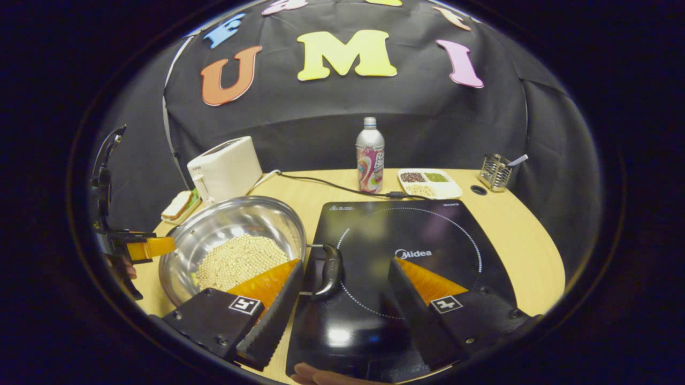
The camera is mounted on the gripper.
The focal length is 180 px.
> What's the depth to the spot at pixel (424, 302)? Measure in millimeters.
Close to 73mm.
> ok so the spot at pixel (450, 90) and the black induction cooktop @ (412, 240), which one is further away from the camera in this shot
I think the spot at pixel (450, 90).
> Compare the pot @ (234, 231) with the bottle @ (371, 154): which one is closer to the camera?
The pot is closer to the camera.
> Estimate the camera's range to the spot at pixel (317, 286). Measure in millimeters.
Looks like 170mm.
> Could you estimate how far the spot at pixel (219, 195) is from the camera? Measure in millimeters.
That's 358mm.
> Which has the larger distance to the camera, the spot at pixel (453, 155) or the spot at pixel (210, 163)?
The spot at pixel (453, 155) is farther.
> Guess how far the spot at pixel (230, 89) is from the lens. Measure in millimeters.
Close to 428mm.
